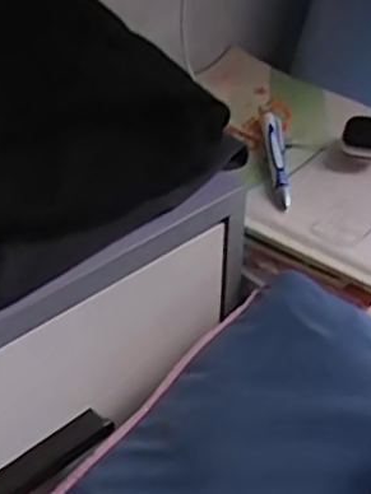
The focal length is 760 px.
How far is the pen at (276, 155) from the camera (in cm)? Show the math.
Opposite edges: (270, 111), (283, 209)
True span parallel to the image plane: about 8.2 cm
Span in the image = sqrt((283 - 270)^2 + (209 - 111)^2) = 99 px
Distance from the camera = focal length * true span / span in the image = 760 * 8.2 / 99 = 62.9 cm
